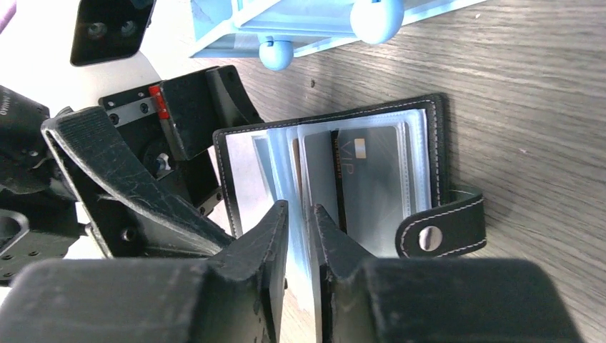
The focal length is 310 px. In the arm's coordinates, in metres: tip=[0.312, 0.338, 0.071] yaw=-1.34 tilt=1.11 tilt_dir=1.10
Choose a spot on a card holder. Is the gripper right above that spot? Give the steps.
Card holder: pixel (356, 161)
Spot straight below the gripper: (354, 194)
Offset right in the picture ≈ 0.000 m
Offset up in the picture ≈ 0.019 m
Picture right, in the arm's axes = (cos(yaw), sin(yaw)) = (cos(-1.34), sin(-1.34)) = (0.229, -0.973)
Picture up, in the arm's axes = (-sin(yaw), cos(yaw)) = (0.973, 0.229)
Move = offset right × picture right + offset up × picture up = 0.000 × (0.229, -0.973) + 0.019 × (0.973, 0.229) = (0.018, 0.004) m
Target = tip + move = (0.312, 0.338) + (0.018, 0.004) = (0.330, 0.342) m
Length of the move = √(0.018² + 0.004²) = 0.018 m
Lined up (within 0.02 m)? 0.018 < 0.02, so yes
